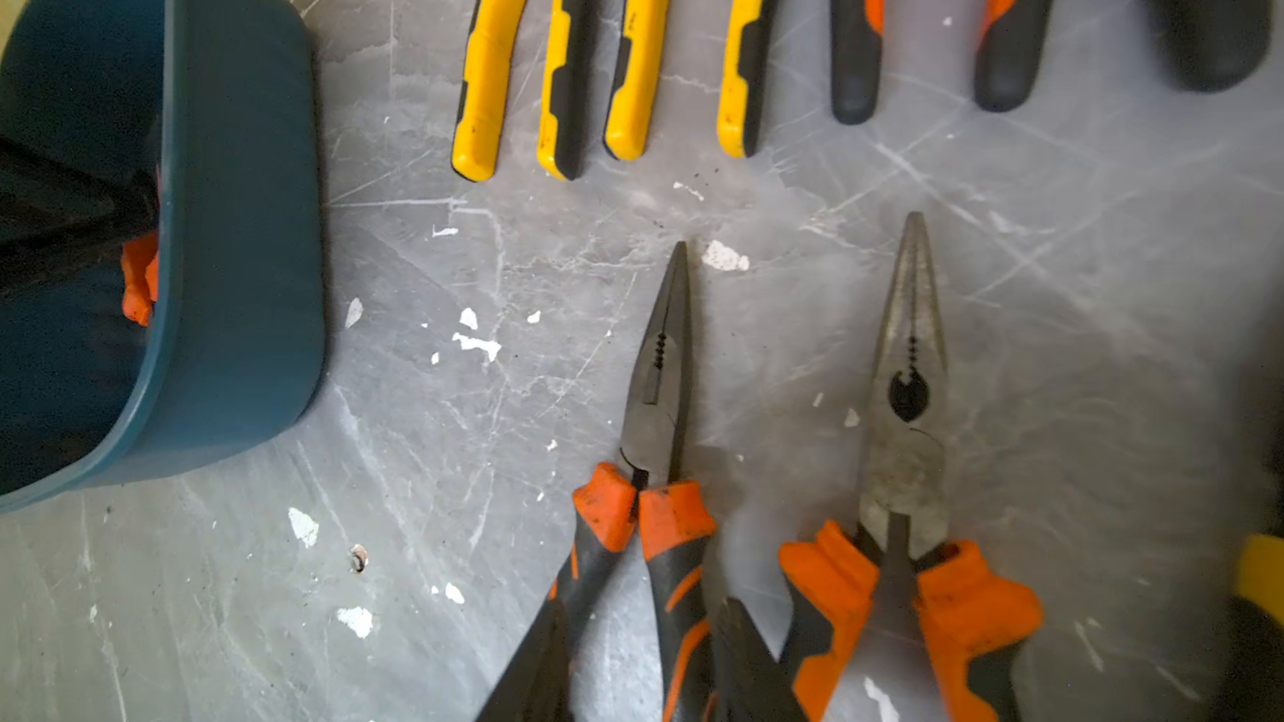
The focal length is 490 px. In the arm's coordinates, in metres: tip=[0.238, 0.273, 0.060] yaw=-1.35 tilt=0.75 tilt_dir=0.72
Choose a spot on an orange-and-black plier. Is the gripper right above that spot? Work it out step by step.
Orange-and-black plier: pixel (633, 495)
Where the gripper would land: (689, 582)
Offset right in the picture ≈ -0.017 m
Offset up in the picture ≈ 0.019 m
Picture right, in the arm's axes = (cos(yaw), sin(yaw)) = (cos(-1.35), sin(-1.35)) = (0.219, -0.976)
Picture up, in the arm's axes = (-sin(yaw), cos(yaw)) = (0.976, 0.219)
Move = offset right × picture right + offset up × picture up = -0.017 × (0.219, -0.976) + 0.019 × (0.976, 0.219) = (0.015, 0.021) m
Goal = tip + move = (0.238, 0.273) + (0.015, 0.021) = (0.253, 0.294) m
Distance to move = √(0.015² + 0.021²) = 0.026 m
Lined up (within 0.02 m)? 0.026 ≥ 0.02, so no
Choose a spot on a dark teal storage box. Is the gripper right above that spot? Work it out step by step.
Dark teal storage box: pixel (152, 390)
Where the gripper would land: (689, 582)
Offset right in the picture ≈ -0.161 m
Offset up in the picture ≈ 0.046 m
Picture right, in the arm's axes = (cos(yaw), sin(yaw)) = (cos(-1.35), sin(-1.35)) = (0.219, -0.976)
Picture up, in the arm's axes = (-sin(yaw), cos(yaw)) = (0.976, 0.219)
Move = offset right × picture right + offset up × picture up = -0.161 × (0.219, -0.976) + 0.046 × (0.976, 0.219) = (0.010, 0.167) m
Goal = tip + move = (0.238, 0.273) + (0.010, 0.167) = (0.248, 0.440) m
Distance to move = √(0.010² + 0.167²) = 0.167 m
Lined up (within 0.02 m)? 0.167 ≥ 0.02, so no
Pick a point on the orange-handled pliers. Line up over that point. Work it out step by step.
Orange-handled pliers: pixel (979, 612)
Where the gripper would land: (689, 582)
Offset right in the picture ≈ 0.063 m
Offset up in the picture ≈ 0.001 m
Picture right, in the arm's axes = (cos(yaw), sin(yaw)) = (cos(-1.35), sin(-1.35)) = (0.219, -0.976)
Picture up, in the arm's axes = (-sin(yaw), cos(yaw)) = (0.976, 0.219)
Move = offset right × picture right + offset up × picture up = 0.063 × (0.219, -0.976) + 0.001 × (0.976, 0.219) = (0.015, -0.061) m
Goal = tip + move = (0.238, 0.273) + (0.015, -0.061) = (0.253, 0.212) m
Distance to move = √(0.015² + (-0.061)²) = 0.063 m
Lined up before moving (within 0.02 m)? 0.063 ≥ 0.02, so no
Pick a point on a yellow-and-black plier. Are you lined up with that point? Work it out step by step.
Yellow-and-black plier: pixel (561, 150)
Where the gripper would land: (689, 582)
Offset right in the picture ≈ -0.045 m
Offset up in the picture ≈ 0.126 m
Picture right, in the arm's axes = (cos(yaw), sin(yaw)) = (cos(-1.35), sin(-1.35)) = (0.219, -0.976)
Picture up, in the arm's axes = (-sin(yaw), cos(yaw)) = (0.976, 0.219)
Move = offset right × picture right + offset up × picture up = -0.045 × (0.219, -0.976) + 0.126 × (0.976, 0.219) = (0.113, 0.072) m
Goal = tip + move = (0.238, 0.273) + (0.113, 0.072) = (0.351, 0.345) m
Distance to move = √(0.113² + 0.072²) = 0.134 m
Lined up (within 0.02 m)? 0.134 ≥ 0.02, so no
